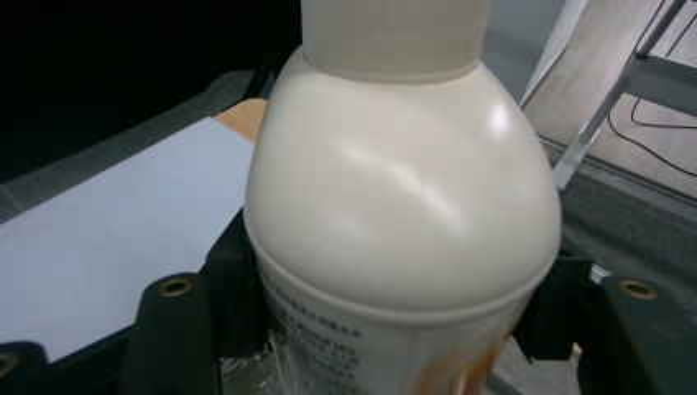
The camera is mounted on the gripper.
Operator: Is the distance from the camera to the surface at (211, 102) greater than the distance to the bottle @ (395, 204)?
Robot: Yes.
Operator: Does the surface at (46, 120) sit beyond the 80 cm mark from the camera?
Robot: Yes.
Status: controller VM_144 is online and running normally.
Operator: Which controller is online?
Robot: VM_144
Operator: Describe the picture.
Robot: A cream-white bottle with a ribbed cap is held between dark gripper jaws, with a white sheet to the left and cables on the floor in the background.
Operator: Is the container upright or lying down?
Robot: It is standing upright.
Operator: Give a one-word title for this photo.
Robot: Bottle
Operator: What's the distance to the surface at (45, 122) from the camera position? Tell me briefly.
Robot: 108.4 cm.
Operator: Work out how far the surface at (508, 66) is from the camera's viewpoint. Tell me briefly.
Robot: Estimated at 144.3 cm.
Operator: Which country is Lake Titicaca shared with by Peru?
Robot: Bolivia
